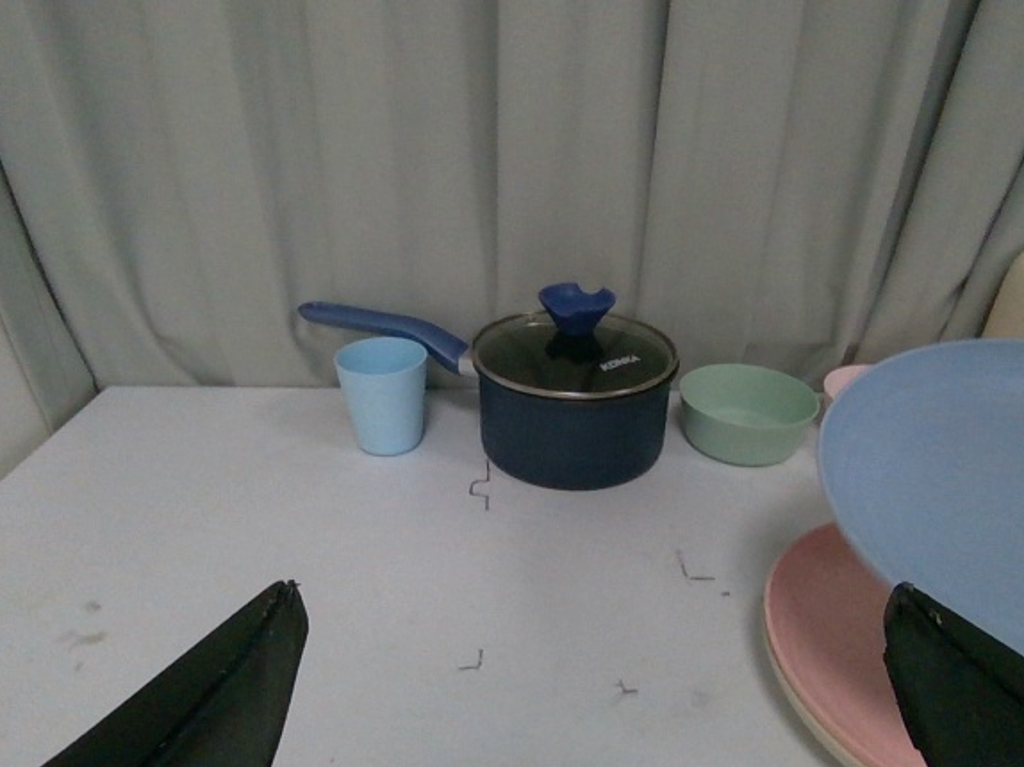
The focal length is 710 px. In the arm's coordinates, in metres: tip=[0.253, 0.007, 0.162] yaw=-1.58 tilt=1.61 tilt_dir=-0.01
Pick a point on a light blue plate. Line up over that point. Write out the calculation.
Light blue plate: pixel (953, 446)
Going straight down, the gripper lands: below the image
Gap right in the image ≈ 0.232 m
Gap up in the image ≈ 0.257 m
Image right, in the arm's axes = (cos(yaw), sin(yaw)) = (cos(-1.58), sin(-1.58)) = (-0.009, -1.000)
Image up, in the arm's axes = (-sin(yaw), cos(yaw)) = (1.000, -0.009)
Move = gap right · image right + gap up · image up = 0.232 · (-0.009, -1.000) + 0.257 · (1.000, -0.009) = (0.255, -0.234) m
New position = tip + move = (0.253, 0.007) + (0.255, -0.234) = (0.508, -0.227) m
Length of the move = √(0.255² + (-0.234)²) = 0.346 m
Lined up before the move (within 0.02 m)? 0.346 ≥ 0.02, so no
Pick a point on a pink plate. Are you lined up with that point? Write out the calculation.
Pink plate: pixel (826, 602)
Going straight down, the gripper lands: below the image
Gap right in the image ≈ 0.189 m
Gap up in the image ≈ 0.261 m
Image right, in the arm's axes = (cos(yaw), sin(yaw)) = (cos(-1.58), sin(-1.58)) = (-0.009, -1.000)
Image up, in the arm's axes = (-sin(yaw), cos(yaw)) = (1.000, -0.009)
Move = gap right · image right + gap up · image up = 0.189 · (-0.009, -1.000) + 0.261 · (1.000, -0.009) = (0.259, -0.191) m
New position = tip + move = (0.253, 0.007) + (0.259, -0.191) = (0.512, -0.184) m
Length of the move = √(0.259² + (-0.191)²) = 0.322 m
Lined up (within 0.02 m)? 0.322 ≥ 0.02, so no
